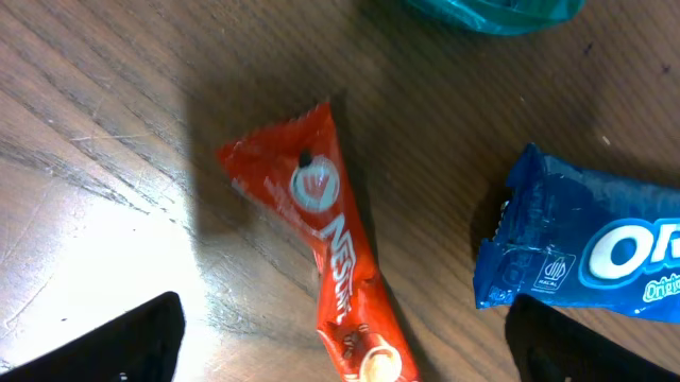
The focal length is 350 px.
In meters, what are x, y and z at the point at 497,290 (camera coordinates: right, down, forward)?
(0.056, 0.036, 0.124)

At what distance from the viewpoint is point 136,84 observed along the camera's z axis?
0.10m

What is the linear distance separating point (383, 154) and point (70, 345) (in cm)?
9.9

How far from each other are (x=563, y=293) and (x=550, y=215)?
3.2 centimetres

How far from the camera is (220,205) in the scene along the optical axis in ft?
0.39

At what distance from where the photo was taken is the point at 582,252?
12.1cm

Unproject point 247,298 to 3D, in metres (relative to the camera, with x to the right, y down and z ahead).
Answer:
(-0.035, 0.040, 0.128)

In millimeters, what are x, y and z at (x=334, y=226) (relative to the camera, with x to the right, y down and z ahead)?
(-3, 11, 111)

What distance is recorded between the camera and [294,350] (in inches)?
5.39

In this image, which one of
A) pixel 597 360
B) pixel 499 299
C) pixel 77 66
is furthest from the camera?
pixel 499 299

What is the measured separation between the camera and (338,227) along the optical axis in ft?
0.37

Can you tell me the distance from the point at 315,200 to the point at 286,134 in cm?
2.2

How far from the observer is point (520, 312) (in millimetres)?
89

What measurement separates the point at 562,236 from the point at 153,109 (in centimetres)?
14.1

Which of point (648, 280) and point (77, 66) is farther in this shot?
point (648, 280)

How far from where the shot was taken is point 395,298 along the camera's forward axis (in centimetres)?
14.0

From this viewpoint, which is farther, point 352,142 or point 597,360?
point 352,142

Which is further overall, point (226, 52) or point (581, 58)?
point (581, 58)

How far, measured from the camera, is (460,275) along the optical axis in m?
0.14

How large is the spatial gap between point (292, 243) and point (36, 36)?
0.10 metres

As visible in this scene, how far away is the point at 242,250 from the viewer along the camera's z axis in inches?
4.84

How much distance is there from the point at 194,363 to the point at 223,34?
0.12 m

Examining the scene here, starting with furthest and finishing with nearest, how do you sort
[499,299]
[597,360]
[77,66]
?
[499,299], [77,66], [597,360]
